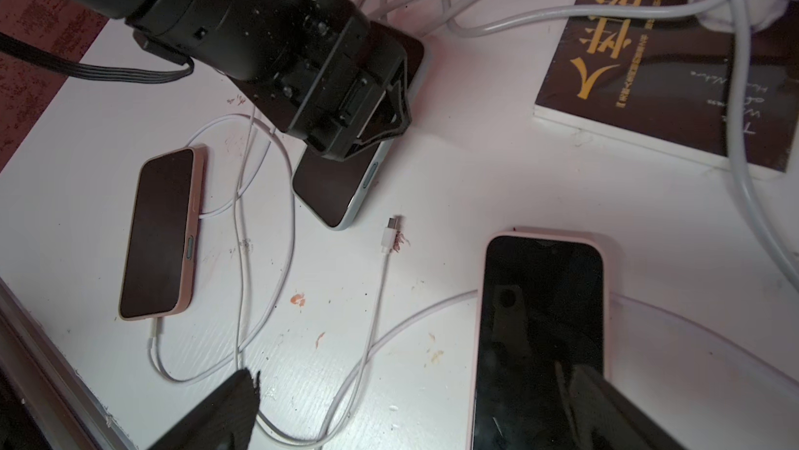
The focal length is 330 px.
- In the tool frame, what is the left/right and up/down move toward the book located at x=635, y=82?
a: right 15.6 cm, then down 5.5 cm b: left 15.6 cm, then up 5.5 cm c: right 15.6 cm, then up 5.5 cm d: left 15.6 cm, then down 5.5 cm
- c: right 15.6 cm, then up 5.5 cm
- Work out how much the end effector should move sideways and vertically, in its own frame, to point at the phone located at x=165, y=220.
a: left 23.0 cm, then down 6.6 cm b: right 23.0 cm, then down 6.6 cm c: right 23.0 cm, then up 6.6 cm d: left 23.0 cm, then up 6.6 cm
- a: left 23.0 cm, then down 6.6 cm
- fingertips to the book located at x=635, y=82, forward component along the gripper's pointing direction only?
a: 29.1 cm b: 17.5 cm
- b: 17.5 cm
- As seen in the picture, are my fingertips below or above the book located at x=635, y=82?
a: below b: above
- a: below
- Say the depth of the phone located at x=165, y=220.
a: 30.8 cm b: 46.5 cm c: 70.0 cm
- a: 30.8 cm
